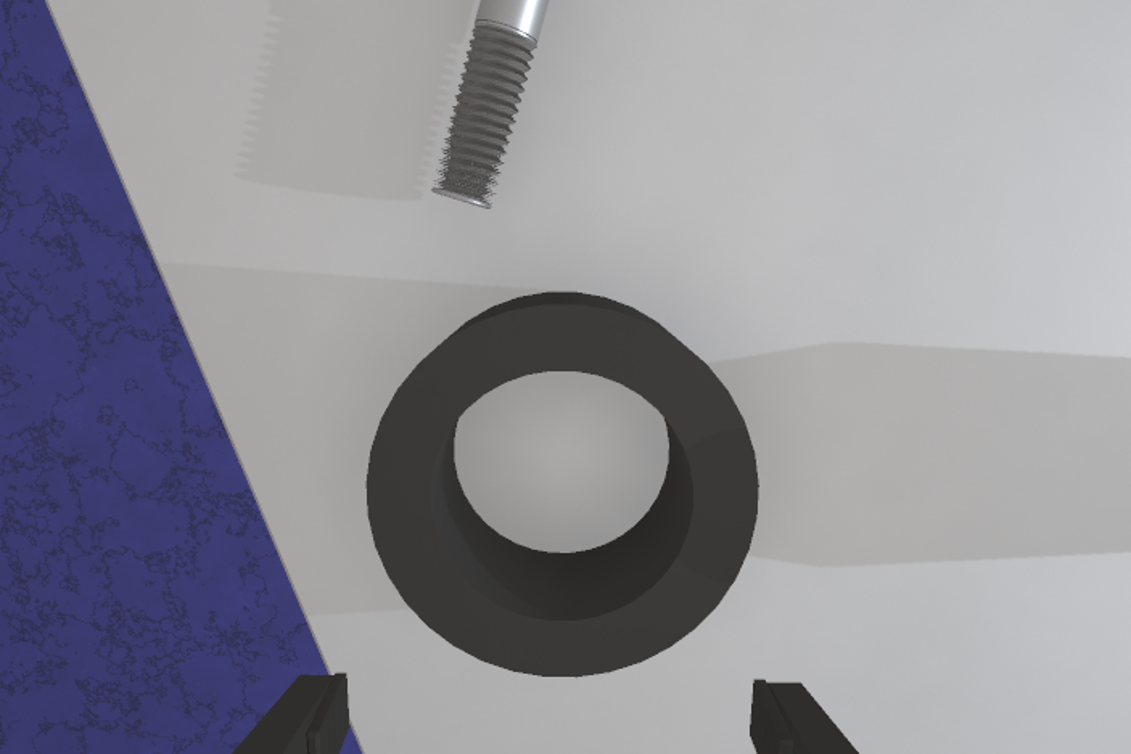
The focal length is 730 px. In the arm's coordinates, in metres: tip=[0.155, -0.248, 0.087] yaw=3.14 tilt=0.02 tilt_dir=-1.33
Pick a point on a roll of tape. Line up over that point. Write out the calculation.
Roll of tape: at (573, 590)
Where the gripper would land: (554, 456)
Error right in the image ≈ 0.007 m
Error up in the image ≈ -0.036 m
Image right, in the arm's axes = (cos(yaw), sin(yaw)) = (cos(3.14), sin(3.14)) = (-1.000, 0.002)
Image up, in the arm's axes = (-sin(yaw), cos(yaw)) = (-0.002, -1.000)
Move = error right × image right + error up × image up = 0.007 × (-1.000, 0.002) + (-0.036) × (-0.002, -1.000) = (-0.007, 0.036) m
Target = tip + move = (0.155, -0.248) + (-0.007, 0.036) = (0.148, -0.212) m
Length of the move = √((-0.007)² + 0.036²) = 0.037 m
Lined up before the move (within 0.02 m)? 0.037 ≥ 0.02, so no
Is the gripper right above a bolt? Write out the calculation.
Bolt: at (489, 92)
Where the gripper would land: (554, 456)
Error right in the image ≈ -0.020 m
Error up in the image ≈ 0.118 m
Image right, in the arm's axes = (cos(yaw), sin(yaw)) = (cos(3.14), sin(3.14)) = (-1.000, 0.002)
Image up, in the arm's axes = (-sin(yaw), cos(yaw)) = (-0.002, -1.000)
Move = error right × image right + error up × image up = -0.020 × (-1.000, 0.002) + 0.118 × (-0.002, -1.000) = (0.020, -0.118) m
Target = tip + move = (0.155, -0.248) + (0.020, -0.118) = (0.175, -0.366) m
Length of the move = √(0.020² + (-0.118)²) = 0.120 m
Lined up (within 0.02 m)? 0.120 ≥ 0.02, so no
